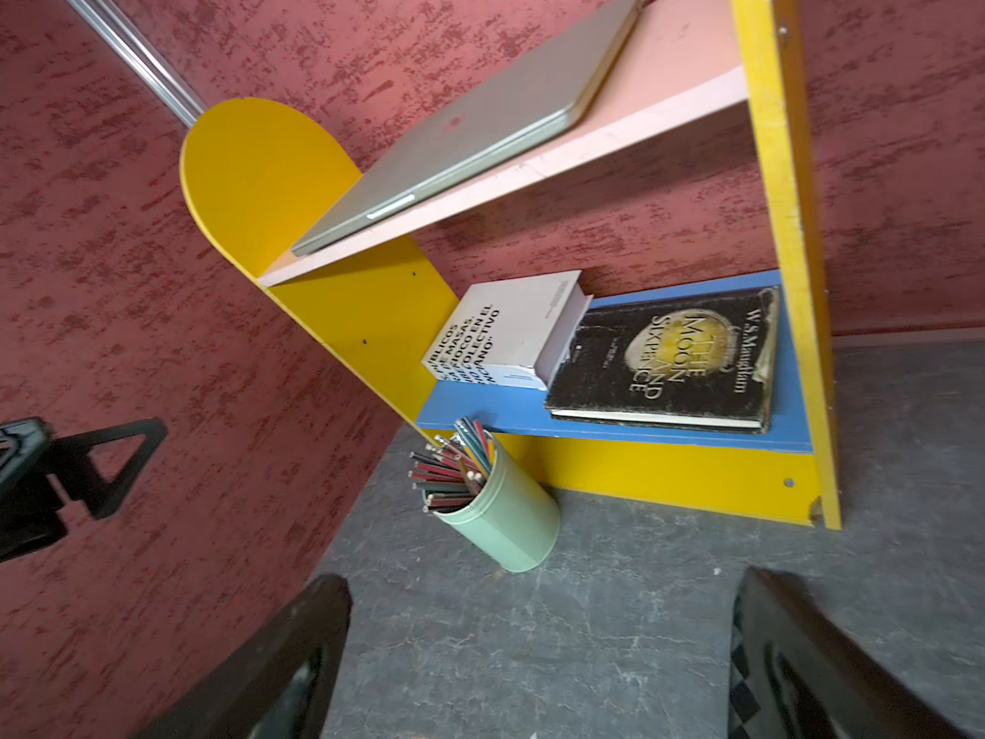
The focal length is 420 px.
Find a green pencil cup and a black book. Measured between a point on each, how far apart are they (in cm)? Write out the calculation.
Green pencil cup: at (509, 519), depth ≈ 47.9 cm
Black book: at (671, 362), depth ≈ 41.7 cm
Difference across the image ≈ 23.7 cm
Depth difference = 47.9 - 41.7 = 6.2 cm
Straight-line distance = √(difference across the image² + depth difference²) = √(23.7² + 6.2²) = 24.5 cm
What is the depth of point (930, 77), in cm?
33.7
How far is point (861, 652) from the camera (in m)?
0.069
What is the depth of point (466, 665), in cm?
50.0
